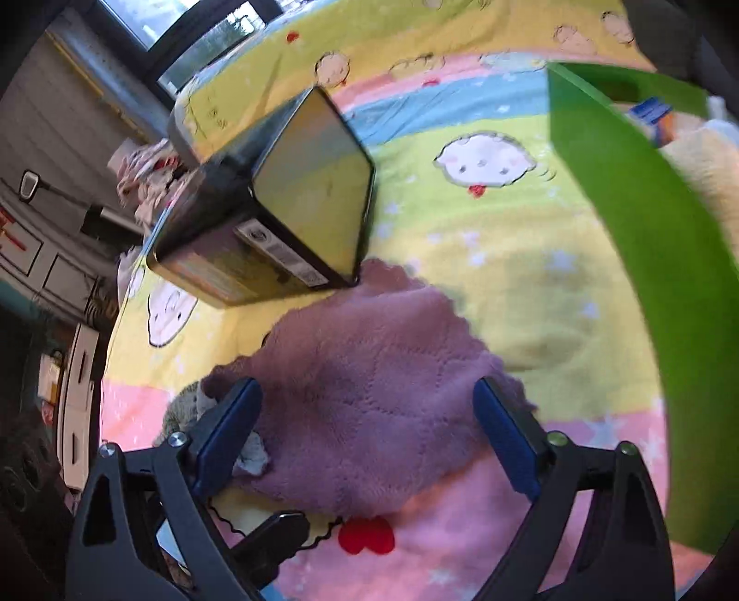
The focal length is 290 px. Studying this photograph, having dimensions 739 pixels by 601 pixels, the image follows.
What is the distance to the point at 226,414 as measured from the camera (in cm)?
8.1

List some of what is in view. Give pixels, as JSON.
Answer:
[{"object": "green bin", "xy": [647, 259]}]

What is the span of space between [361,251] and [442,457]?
130 millimetres

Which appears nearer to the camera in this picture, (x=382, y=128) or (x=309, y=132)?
(x=309, y=132)

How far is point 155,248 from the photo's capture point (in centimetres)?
15.6

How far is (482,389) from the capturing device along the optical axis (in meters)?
0.098

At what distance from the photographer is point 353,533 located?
0.106 m

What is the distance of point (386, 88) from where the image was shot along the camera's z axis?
30.3 cm

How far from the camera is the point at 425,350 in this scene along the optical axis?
127 millimetres

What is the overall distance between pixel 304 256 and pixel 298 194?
0.031m

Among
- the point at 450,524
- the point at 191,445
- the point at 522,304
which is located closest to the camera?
the point at 191,445

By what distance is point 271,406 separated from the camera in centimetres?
14.3

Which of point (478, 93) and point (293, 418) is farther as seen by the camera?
point (478, 93)

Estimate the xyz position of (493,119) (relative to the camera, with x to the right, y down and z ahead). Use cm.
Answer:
(10.9, -16.3, 19.8)

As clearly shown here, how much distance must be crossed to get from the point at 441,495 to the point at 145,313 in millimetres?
419

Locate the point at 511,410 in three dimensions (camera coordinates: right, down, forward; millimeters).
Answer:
(46, 36, 81)

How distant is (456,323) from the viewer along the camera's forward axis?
13.2 centimetres

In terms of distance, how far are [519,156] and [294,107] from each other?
15.8 centimetres
